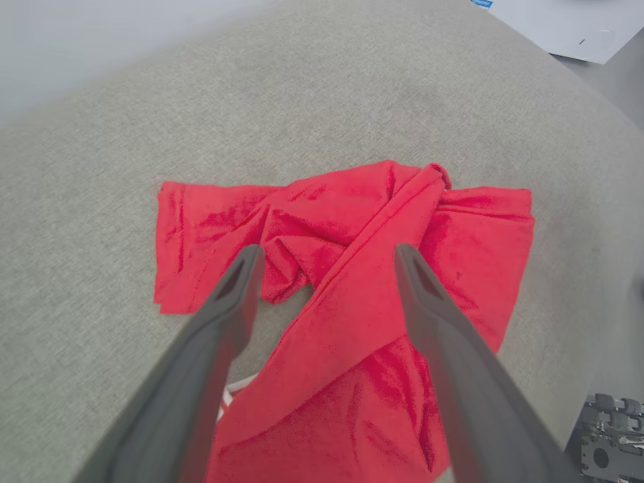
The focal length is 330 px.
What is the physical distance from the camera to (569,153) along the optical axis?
1.128 feet

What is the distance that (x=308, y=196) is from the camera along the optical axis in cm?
22.6

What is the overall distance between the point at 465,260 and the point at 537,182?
185 mm

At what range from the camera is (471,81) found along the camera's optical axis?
365 mm

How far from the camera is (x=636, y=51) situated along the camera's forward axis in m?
1.195

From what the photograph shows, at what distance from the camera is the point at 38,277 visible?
216 mm

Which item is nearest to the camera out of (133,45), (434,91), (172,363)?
(172,363)

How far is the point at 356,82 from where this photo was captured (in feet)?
1.088

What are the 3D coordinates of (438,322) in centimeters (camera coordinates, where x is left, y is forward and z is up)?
(-2.6, 7.4, -1.8)

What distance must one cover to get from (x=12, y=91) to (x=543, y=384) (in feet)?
2.108

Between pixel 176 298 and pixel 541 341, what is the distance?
276mm

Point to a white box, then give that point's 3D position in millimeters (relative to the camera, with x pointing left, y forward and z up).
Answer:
[572,22], at (-749, 894, 658)

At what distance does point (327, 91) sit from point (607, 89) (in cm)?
127.1

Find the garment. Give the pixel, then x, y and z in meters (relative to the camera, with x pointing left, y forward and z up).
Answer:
[343,282], at (-0.012, 0.190, -0.024)

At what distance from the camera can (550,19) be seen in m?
0.892

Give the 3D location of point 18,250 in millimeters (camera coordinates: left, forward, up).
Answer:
(201, 222, -6)

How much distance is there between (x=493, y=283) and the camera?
19.7cm

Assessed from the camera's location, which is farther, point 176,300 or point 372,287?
point 176,300

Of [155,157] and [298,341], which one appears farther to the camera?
[155,157]
